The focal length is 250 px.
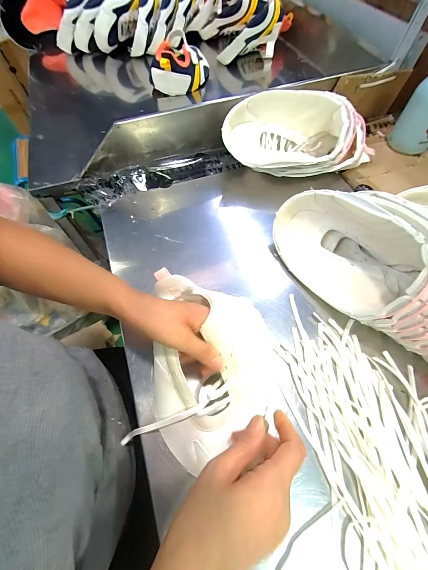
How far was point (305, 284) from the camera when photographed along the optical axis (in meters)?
0.405

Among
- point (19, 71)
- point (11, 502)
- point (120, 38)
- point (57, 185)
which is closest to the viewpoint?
point (11, 502)

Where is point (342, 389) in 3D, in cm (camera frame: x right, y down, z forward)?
(16.6, 13.6, 32.4)

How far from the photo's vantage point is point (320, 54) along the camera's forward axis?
846 mm

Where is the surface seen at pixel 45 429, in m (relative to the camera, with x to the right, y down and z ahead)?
(-0.128, 0.110, 0.191)

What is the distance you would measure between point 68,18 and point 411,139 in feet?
3.245

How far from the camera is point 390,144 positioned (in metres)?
0.575

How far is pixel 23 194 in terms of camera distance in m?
0.845

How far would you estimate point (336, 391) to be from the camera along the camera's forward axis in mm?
324

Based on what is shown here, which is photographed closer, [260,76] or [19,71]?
[260,76]

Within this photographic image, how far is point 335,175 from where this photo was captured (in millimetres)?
531

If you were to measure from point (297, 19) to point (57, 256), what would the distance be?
1094 mm

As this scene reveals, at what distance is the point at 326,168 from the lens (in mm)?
489

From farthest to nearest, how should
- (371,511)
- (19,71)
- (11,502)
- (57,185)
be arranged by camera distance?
(19,71), (57,185), (371,511), (11,502)

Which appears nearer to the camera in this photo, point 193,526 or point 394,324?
point 193,526

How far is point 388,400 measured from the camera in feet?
1.043

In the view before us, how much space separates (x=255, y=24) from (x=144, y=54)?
13.64 inches

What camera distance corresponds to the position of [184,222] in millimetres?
479

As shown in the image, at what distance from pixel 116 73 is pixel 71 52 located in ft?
0.441

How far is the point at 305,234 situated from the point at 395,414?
278mm

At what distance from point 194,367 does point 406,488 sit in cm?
26.8

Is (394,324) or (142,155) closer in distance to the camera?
(394,324)

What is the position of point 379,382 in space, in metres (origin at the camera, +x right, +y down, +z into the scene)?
(0.219, 0.128, 0.330)
